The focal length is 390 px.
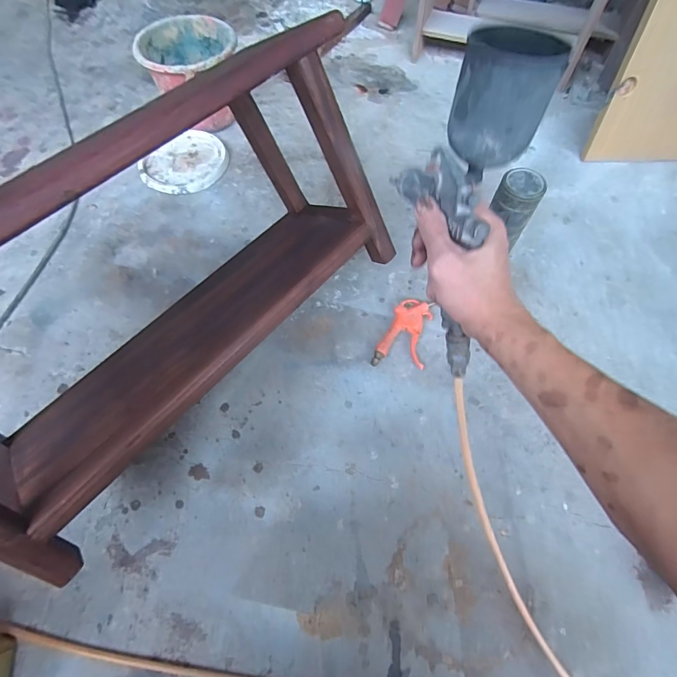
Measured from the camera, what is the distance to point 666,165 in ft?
2.974

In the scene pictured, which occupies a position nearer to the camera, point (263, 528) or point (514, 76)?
point (514, 76)

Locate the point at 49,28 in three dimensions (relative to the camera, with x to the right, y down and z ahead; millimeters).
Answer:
(-832, -890, 1121)

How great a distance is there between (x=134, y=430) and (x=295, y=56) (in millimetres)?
476

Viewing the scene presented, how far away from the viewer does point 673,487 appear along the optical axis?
0.235 metres

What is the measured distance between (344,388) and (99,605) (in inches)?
18.00

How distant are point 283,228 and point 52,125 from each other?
2.467ft

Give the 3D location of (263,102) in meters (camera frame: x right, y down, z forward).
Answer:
(-0.191, -0.599, 0.992)

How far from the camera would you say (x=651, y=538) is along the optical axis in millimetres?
242

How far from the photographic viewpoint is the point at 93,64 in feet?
3.503

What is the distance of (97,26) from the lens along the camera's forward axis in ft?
3.719

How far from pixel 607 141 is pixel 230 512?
106.6 centimetres

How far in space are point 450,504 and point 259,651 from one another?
0.324 meters

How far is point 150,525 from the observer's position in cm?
57.5

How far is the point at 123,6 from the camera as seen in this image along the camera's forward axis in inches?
46.08

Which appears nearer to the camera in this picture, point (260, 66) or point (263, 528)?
point (260, 66)

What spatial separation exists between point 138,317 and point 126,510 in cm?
34.2

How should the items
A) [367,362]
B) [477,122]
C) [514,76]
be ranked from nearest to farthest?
[514,76], [477,122], [367,362]

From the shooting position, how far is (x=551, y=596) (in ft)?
1.757

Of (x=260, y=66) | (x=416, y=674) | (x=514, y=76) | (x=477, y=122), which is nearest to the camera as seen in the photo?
(x=514, y=76)

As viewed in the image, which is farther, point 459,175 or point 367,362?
point 367,362

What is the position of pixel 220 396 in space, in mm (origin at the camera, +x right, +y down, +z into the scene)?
(-201, 98, 663)

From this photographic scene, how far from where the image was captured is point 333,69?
1.038 m
